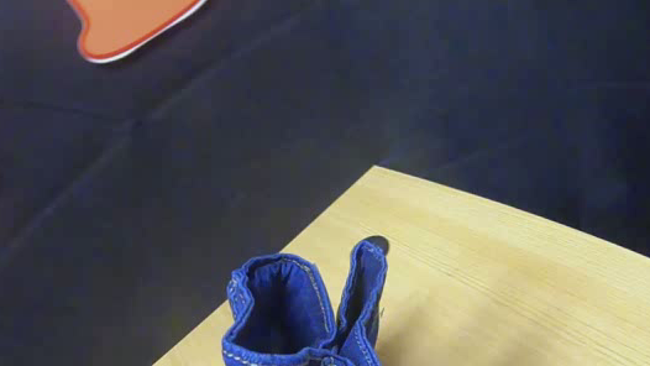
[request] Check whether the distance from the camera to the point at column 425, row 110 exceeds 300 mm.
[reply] yep
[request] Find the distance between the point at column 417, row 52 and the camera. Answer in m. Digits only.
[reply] 0.622
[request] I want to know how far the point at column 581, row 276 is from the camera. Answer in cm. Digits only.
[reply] 33.4
